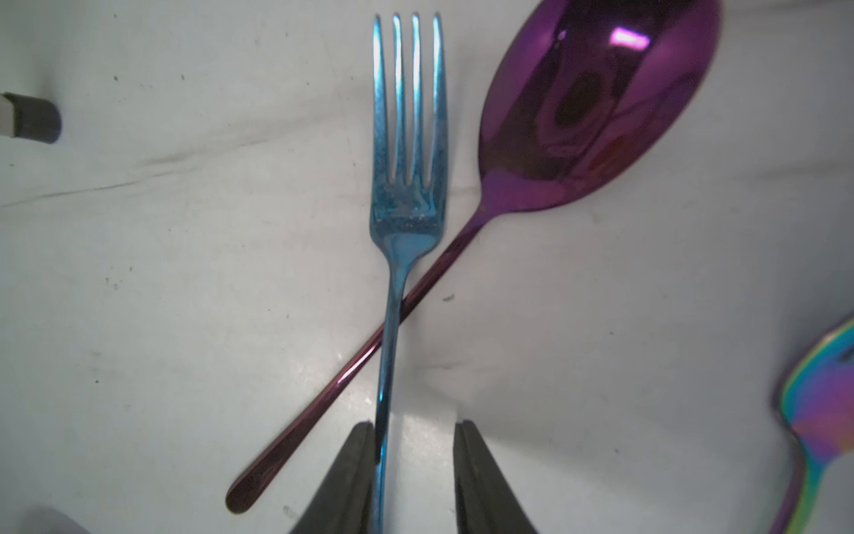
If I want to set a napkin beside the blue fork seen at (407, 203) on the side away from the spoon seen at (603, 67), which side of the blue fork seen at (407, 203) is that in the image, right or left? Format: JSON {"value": "left"}
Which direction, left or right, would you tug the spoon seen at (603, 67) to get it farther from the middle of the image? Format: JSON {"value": "right"}
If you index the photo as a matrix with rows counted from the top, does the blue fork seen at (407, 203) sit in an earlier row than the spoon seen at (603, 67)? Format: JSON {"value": "no"}
